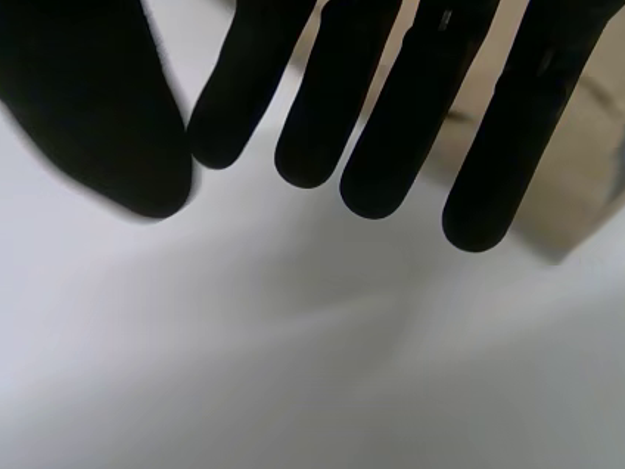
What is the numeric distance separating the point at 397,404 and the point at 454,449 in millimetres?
24

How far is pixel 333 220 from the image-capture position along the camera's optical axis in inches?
8.99

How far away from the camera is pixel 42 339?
0.20m

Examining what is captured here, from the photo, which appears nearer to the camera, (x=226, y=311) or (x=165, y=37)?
(x=226, y=311)

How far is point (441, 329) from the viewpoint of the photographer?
21.5cm

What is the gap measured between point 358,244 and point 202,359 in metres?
0.07

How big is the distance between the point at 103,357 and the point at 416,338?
0.362 ft

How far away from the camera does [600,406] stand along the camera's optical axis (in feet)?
0.69

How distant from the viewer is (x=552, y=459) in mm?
201

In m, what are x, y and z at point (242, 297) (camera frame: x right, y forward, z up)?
(-0.025, 0.210, -0.023)

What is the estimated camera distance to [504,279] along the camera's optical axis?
226mm

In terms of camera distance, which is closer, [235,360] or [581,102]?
[235,360]

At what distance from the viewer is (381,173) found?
13.3 centimetres

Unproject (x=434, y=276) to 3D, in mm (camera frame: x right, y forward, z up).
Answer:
(46, 223, -16)

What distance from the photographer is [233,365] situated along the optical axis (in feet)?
0.66

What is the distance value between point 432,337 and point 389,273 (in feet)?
0.09

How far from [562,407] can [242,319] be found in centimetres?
11.8

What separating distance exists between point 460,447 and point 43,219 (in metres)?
0.17

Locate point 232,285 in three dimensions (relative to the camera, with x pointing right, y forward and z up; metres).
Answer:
(-0.029, 0.212, -0.019)

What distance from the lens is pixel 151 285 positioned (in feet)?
0.69

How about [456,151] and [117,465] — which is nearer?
[117,465]
